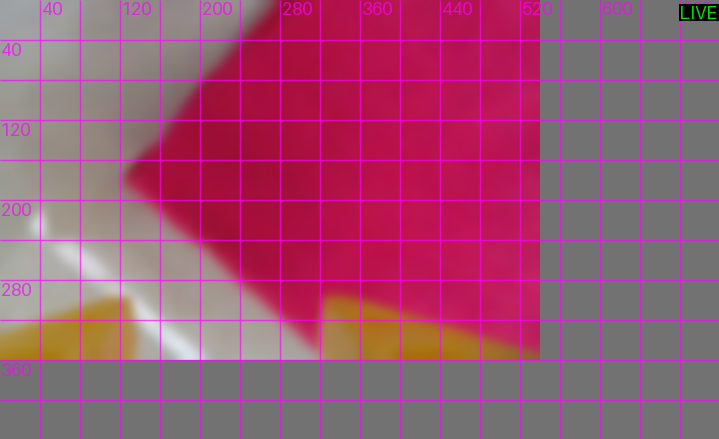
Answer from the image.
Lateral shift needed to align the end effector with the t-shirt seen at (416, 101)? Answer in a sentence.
To be in line with the t-shirt seen at (416, 101), the fingertips should slide 4.5 centimetres to the right.
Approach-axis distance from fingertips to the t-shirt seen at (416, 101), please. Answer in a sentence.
Counting only the direction the gripper points, the t-shirt seen at (416, 101) is ahead of the jaw tips by 3.4 centimetres.
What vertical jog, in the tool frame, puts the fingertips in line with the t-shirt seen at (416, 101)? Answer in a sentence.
Relative to where the jaws point in the wrist view, the t-shirt seen at (416, 101) is 3.5 centimetres up.
